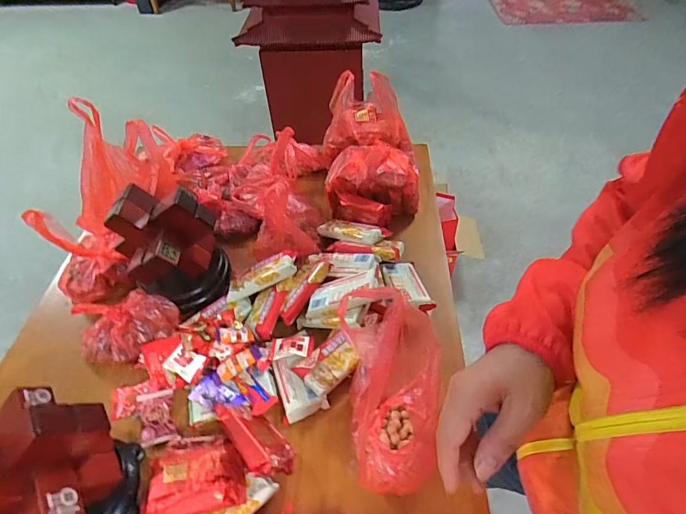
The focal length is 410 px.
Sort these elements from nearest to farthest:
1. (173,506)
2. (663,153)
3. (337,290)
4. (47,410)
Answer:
(663,153) → (47,410) → (173,506) → (337,290)

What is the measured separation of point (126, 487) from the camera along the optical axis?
0.537 meters

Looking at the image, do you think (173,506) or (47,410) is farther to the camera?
(173,506)

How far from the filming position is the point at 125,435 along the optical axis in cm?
60.4

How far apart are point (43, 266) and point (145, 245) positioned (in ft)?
4.767

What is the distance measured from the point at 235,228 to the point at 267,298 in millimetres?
213

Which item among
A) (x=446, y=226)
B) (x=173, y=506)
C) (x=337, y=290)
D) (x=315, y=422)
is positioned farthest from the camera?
(x=446, y=226)

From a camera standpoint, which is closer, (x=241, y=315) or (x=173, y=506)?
(x=173, y=506)

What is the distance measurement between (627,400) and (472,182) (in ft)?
7.512

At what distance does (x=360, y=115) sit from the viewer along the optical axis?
0.983m

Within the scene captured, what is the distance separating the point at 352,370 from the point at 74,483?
371mm

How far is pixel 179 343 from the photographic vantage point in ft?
2.194

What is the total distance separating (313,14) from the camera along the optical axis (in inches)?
55.35

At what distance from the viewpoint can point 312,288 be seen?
71.4 cm

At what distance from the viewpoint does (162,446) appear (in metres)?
0.603

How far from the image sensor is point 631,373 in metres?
0.237

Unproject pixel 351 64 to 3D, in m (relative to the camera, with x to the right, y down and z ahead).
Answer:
(0.032, -0.742, 1.573)

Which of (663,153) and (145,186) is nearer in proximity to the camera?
(663,153)

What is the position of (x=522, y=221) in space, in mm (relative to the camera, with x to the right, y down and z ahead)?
(887, -174, 2019)

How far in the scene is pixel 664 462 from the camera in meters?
0.212

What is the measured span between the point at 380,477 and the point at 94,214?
0.773m

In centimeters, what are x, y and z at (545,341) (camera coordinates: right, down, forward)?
(16.6, 6.9, 33.4)

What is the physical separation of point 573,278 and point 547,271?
2.7 centimetres
